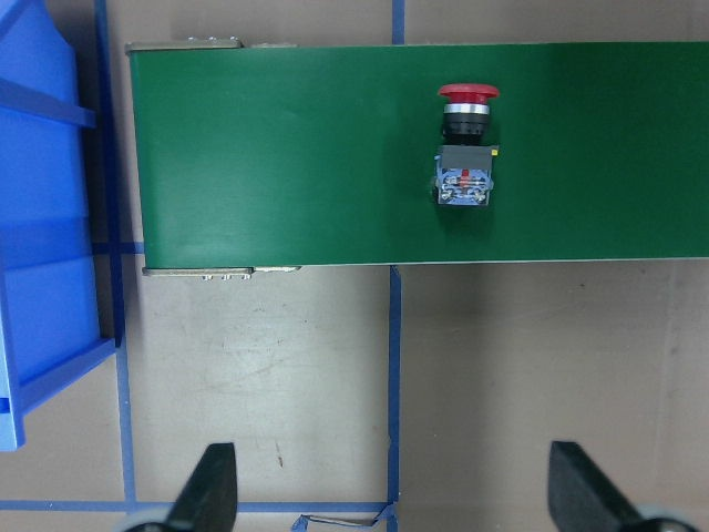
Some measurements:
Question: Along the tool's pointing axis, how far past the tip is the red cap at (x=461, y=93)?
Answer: Approximately 0.203 m.

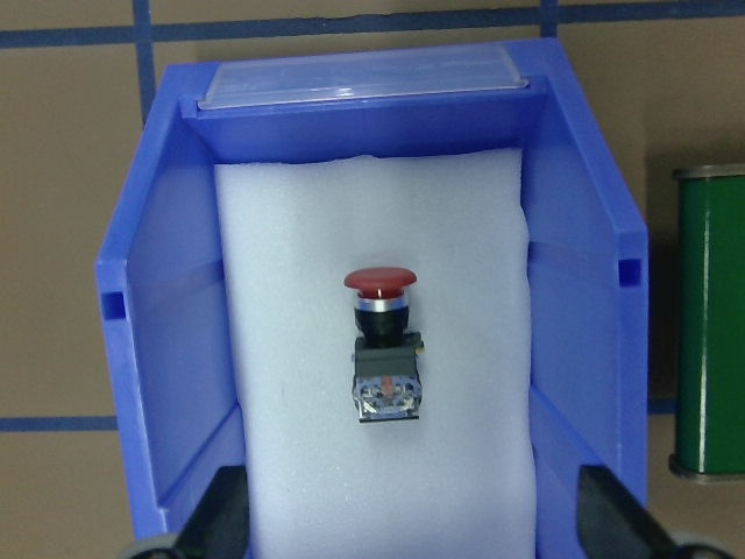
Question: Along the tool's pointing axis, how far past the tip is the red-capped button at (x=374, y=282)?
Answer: Approximately 0.118 m.

